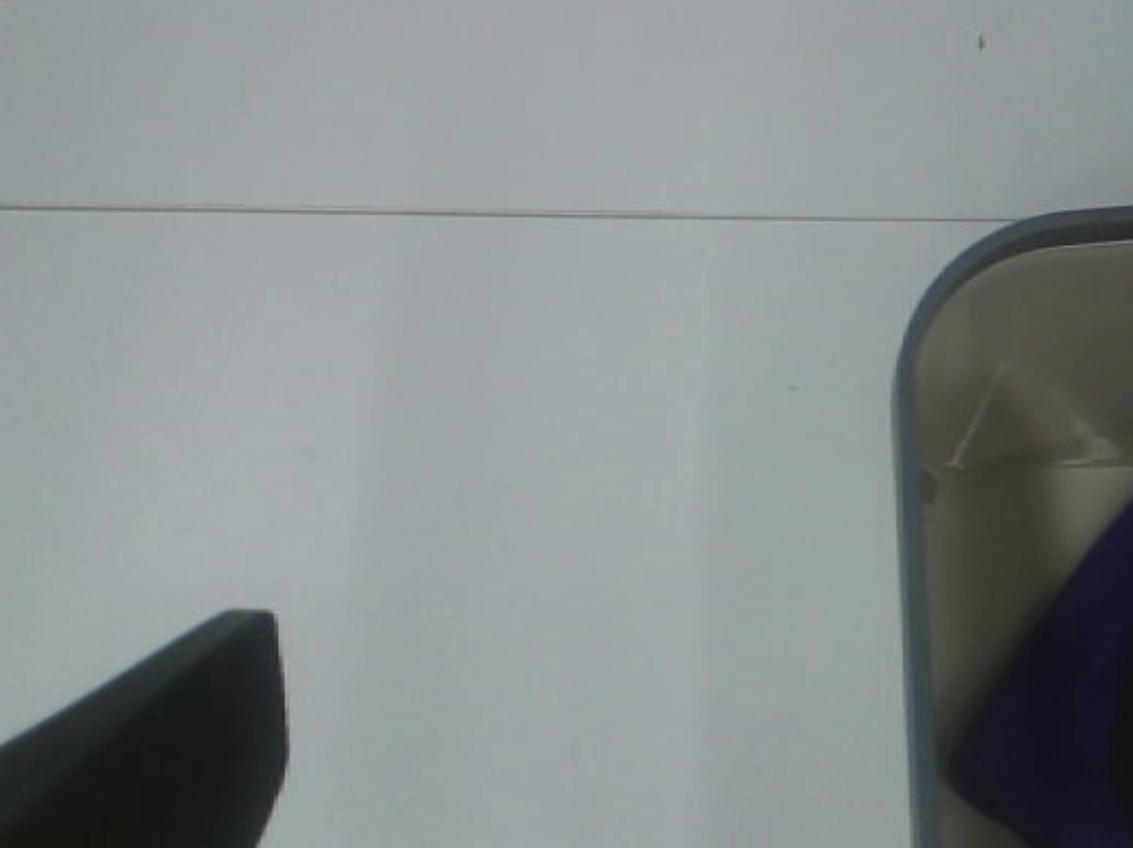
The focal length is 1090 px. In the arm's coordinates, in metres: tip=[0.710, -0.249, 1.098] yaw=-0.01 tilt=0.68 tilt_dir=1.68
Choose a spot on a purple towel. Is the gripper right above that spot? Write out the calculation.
Purple towel: pixel (1068, 686)
Going straight down, the gripper lands at: (760, 743)
Offset right in the picture ≈ 0.120 m
Offset up in the picture ≈ 0.021 m
Picture right, in the arm's axes = (cos(yaw), sin(yaw)) = (cos(-0.01), sin(-0.01)) = (1.000, -0.010)
Picture up, in the arm's axes = (-sin(yaw), cos(yaw)) = (0.010, 1.000)
Move = offset right * picture right + offset up * picture up = 0.120 * (1.000, -0.010) + 0.021 * (0.010, 1.000) = (0.120, 0.020) m
Goal = tip + move = (0.710, -0.249) + (0.120, 0.020) = (0.830, -0.229) m
Length of the move = sqrt(0.120^2 + 0.020^2) = 0.122 m
Lined up (within 0.02 m)? 0.122 >= 0.02, so no
